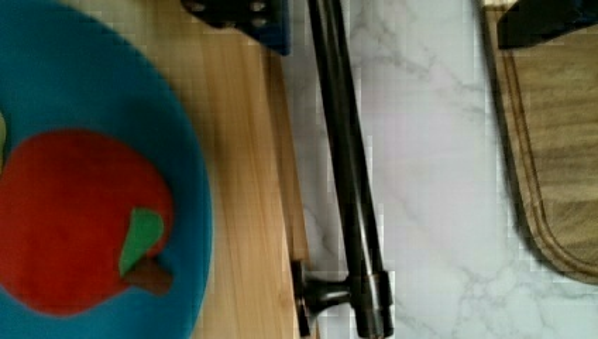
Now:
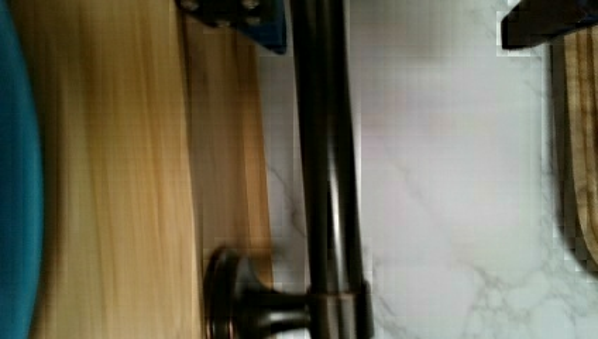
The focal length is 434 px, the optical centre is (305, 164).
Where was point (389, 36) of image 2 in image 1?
[384, 106]
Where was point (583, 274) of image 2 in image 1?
[538, 266]
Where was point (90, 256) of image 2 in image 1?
[226, 253]
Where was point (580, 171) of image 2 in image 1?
[526, 192]
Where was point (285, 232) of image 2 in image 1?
[319, 252]
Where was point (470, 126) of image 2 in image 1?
[446, 166]
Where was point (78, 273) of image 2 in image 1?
[218, 264]
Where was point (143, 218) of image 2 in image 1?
[255, 228]
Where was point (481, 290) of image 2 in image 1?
[467, 284]
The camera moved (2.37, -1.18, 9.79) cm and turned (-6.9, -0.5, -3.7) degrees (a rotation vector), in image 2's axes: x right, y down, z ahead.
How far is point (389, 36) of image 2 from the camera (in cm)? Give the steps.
Same point in image 1: (384, 106)
Lens distortion: small
Without the rotation = (384, 106) rotated by (6.9, 0.5, 3.7) degrees = (395, 57)
Disparity in y = 57 − 36 = 21 px
Pixels from centre = 57 − 164 = -107 px
Depth = (focal length × move down − pixels from centre × move ahead) / disparity = (434 × (-1.18) − (-107) × 9.79) / 21 = (-512.12 − (-1047.53)) / 21 = 535.41 / 21 = 25.5 cm
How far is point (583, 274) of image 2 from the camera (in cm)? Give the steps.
Same point in image 1: (538, 266)
Lens distortion: small
Without the rotation = (538, 266) rotated by (6.9, 0.5, 3.7) degrees = (532, 227)
Disparity in x = 532 − 583 = -51 px
Pixels from centre = 532 − 305 = 227 px
Depth = (focal length × move right − pixels from centre × move ahead) / disparity = (434 × 2.37 − 227 × 9.79) / (-51) = (1028.58 − 2222.33) / (-51) = -1193.75 / (-51) = 23.4 cm
